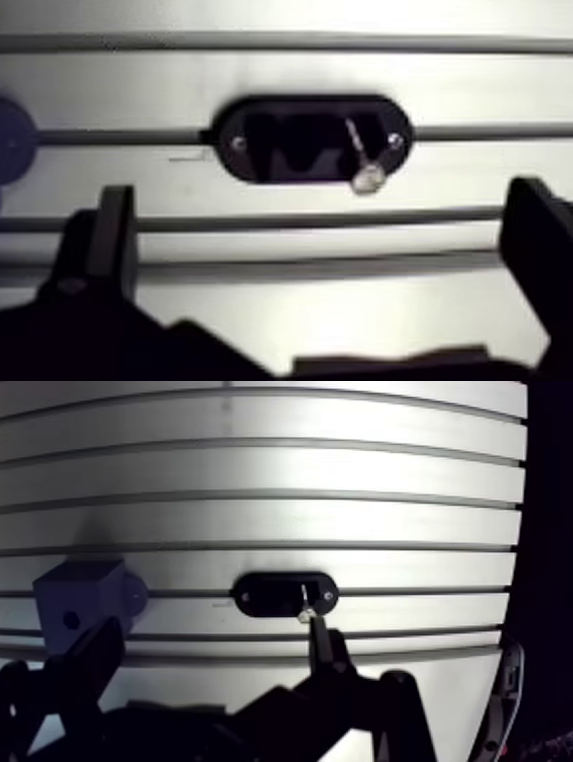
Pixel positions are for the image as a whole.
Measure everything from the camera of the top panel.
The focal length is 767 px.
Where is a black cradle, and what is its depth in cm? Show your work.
Position in the image: (265, 139)
Edge pixels: (207, 139), (414, 139)
Size in the image = 414 - 207 = 207 px
Physical size ~ 10.8 cm
Depth = focal length * physical size / size in the image = 767 * 10.8 / 207 = 40.0 cm
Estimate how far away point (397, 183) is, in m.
0.41
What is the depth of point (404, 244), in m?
0.42
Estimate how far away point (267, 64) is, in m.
0.38
